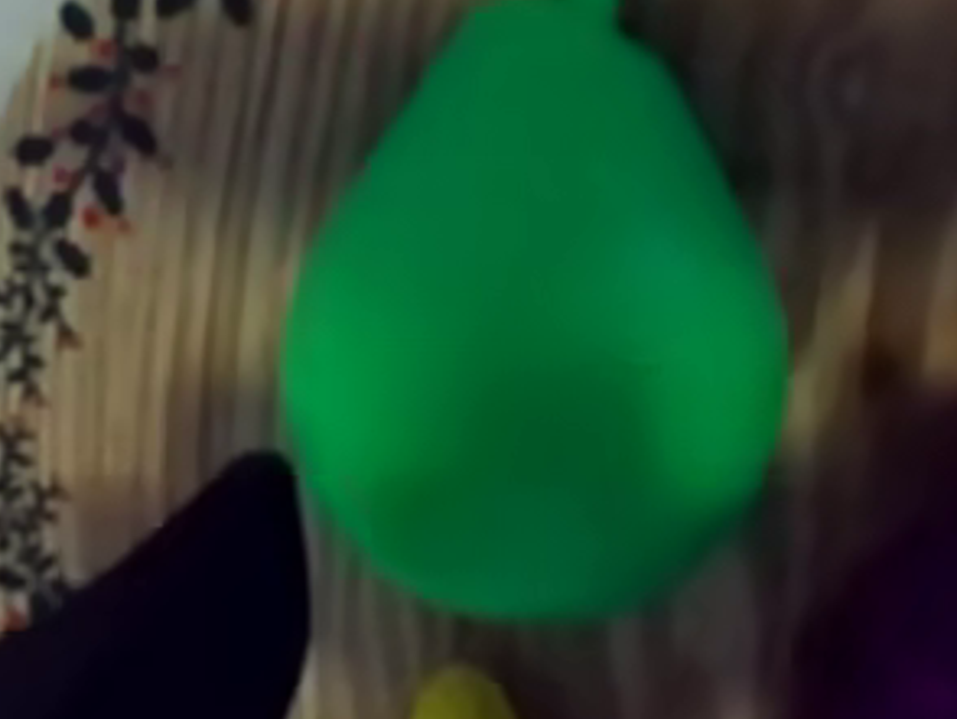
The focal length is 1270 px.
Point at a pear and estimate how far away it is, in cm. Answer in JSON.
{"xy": [535, 346], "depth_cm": 15.1}
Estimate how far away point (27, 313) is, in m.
0.21
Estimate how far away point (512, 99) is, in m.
0.16
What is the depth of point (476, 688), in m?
0.21
